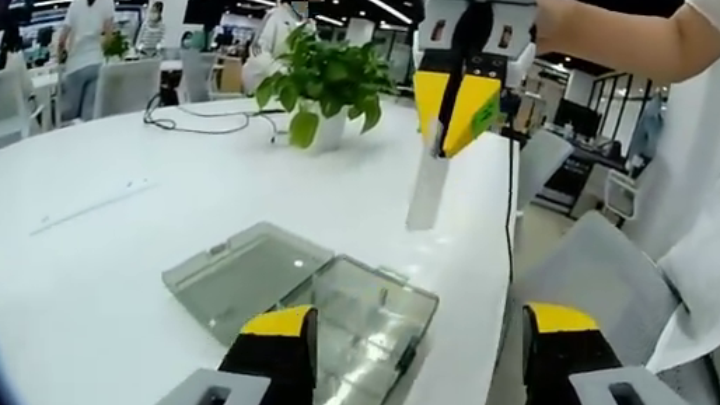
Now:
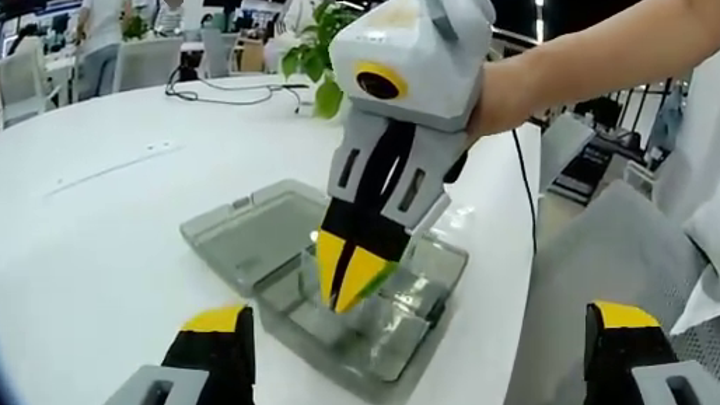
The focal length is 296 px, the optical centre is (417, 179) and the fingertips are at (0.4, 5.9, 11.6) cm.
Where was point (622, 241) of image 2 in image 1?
[595, 277]
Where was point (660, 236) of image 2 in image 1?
[635, 273]
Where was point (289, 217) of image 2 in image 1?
[263, 263]
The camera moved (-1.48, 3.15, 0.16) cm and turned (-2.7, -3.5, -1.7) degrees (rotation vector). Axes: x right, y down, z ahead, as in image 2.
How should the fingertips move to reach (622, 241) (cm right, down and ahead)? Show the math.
Same point in image 1: (595, 277)
Lens distortion: too large to triangulate
Depth: about 25.3 cm
Right of the camera: about 21.8 cm
Down from the camera: about 6.6 cm
From the fingertips = (right, down, depth) - fingertips = (21.8, 6.6, 25.3) - (0.4, 5.9, 11.6) = (21.4, 0.7, 13.7) cm
Would the fingertips close on that exact spot? no
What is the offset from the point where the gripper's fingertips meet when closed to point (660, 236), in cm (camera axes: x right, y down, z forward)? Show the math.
Same point in image 1: (635, 273)
Lens distortion: too large to triangulate
Depth: about 20.9 cm
Right of the camera: about 23.4 cm
Down from the camera: about 5.5 cm
From the fingertips = (right, down, depth) - fingertips = (23.4, 5.5, 20.9) - (0.4, 5.9, 11.6) = (23.0, -0.4, 9.3) cm
Would the fingertips close on that exact spot? no
